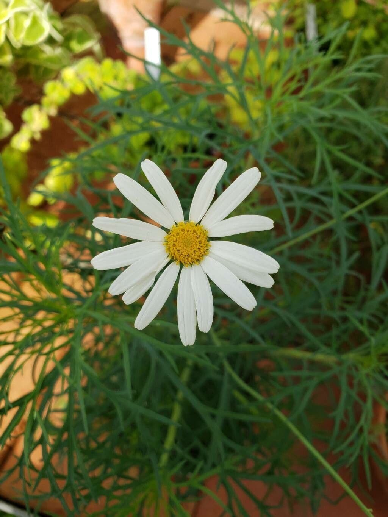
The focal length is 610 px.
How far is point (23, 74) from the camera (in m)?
0.421
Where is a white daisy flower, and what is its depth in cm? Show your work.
Position in the image: (185, 247)
Edges: (93, 258), (273, 226)
Span in pixels = sqrt((273 - 93)^2 + (258 - 226)^2) = 183 px
Actual span ≈ 5.6 cm
Depth = focal length * actual span / span in pixels = 610 * 5.6 / 183 = 18.7 cm
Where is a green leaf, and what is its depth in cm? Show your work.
Position in the image: (18, 28)
Edges: (13, 46), (22, 12)
Span in pixels = sqrt((22 - 13)^2 + (46 - 12)^2) = 35 px
Actual span ≈ 2.1 cm
Depth = focal length * actual span / span in pixels = 610 * 2.1 / 35 = 36.6 cm
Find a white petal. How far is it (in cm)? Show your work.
Position in the image: (186, 308)
Edges: (184, 267), (187, 344)
Span in pixels = sqrt((187 - 184)^2 + (344 - 267)^2) = 77 px
Actual span ≈ 2.4 cm
Depth = focal length * actual span / span in pixels = 610 * 2.4 / 77 = 19.0 cm
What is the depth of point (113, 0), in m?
0.371
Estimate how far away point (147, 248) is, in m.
0.185
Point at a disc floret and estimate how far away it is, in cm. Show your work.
Position in the image: (186, 243)
Edges: (166, 236), (208, 250)
Span in pixels = sqrt((208 - 166)^2 + (250 - 236)^2) = 44 px
Actual span ≈ 1.4 cm
Depth = focal length * actual span / span in pixels = 610 * 1.4 / 44 = 19.4 cm
